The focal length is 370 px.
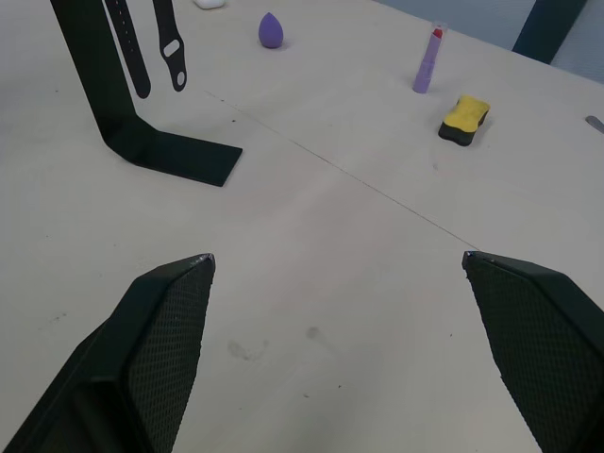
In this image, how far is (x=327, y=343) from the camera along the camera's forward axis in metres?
0.252

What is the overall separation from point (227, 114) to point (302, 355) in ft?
0.928

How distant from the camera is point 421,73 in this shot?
449mm

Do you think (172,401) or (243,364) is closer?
(172,401)

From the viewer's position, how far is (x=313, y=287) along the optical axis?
28.1 cm

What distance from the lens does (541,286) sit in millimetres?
72

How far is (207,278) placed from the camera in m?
0.099

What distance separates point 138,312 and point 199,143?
330 mm

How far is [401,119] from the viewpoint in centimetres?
43.2

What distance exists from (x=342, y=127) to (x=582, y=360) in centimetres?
37.7

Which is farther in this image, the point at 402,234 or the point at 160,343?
the point at 402,234

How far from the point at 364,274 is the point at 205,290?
0.208 m

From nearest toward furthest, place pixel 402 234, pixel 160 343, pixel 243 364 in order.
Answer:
1. pixel 160 343
2. pixel 243 364
3. pixel 402 234

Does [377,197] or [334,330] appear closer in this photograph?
[334,330]

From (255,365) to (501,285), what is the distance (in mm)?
188

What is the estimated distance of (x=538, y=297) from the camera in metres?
0.071

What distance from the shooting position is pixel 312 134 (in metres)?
0.402

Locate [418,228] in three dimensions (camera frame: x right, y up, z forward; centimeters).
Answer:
(10.0, -0.2, 32.6)

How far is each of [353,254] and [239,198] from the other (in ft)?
0.376

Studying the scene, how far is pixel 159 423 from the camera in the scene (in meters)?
0.065

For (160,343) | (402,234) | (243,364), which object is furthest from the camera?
(402,234)

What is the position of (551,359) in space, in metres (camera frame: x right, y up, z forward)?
(0.046, -0.025, 0.068)

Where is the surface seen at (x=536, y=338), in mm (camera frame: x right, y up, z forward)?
(45, -22, 72)
